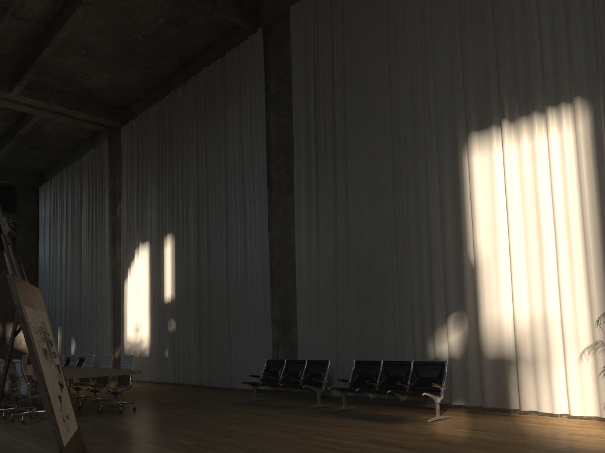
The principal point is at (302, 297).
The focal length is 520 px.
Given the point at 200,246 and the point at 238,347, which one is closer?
the point at 238,347

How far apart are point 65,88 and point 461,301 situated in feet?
47.6

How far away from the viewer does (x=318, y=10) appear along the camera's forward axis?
11.0 m

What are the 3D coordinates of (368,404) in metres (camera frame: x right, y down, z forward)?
(1.20, 1.96, 9.44)

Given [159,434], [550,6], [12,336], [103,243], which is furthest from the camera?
[103,243]

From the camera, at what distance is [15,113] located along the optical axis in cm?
1806

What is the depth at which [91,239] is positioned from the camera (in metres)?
19.4

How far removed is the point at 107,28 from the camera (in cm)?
1338

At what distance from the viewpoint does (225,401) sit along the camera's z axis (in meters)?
10.5

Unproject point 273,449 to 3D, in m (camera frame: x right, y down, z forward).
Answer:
(-0.32, 1.70, 5.76)

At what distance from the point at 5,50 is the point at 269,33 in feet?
24.8

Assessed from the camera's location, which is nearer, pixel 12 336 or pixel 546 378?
pixel 12 336

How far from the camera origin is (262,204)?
12194 mm

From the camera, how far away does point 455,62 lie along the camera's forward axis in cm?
857

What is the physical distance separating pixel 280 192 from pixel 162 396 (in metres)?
5.46

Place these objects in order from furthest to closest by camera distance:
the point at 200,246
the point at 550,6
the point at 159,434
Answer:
the point at 200,246, the point at 550,6, the point at 159,434

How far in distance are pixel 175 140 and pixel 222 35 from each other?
3161 millimetres

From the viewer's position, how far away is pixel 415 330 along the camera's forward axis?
895 cm

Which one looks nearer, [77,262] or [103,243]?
[103,243]

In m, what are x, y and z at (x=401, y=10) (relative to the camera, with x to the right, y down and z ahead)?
(1.79, -5.19, 9.40)

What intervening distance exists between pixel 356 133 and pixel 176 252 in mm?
6923

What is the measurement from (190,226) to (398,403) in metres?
8.73

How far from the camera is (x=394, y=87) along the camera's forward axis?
371 inches
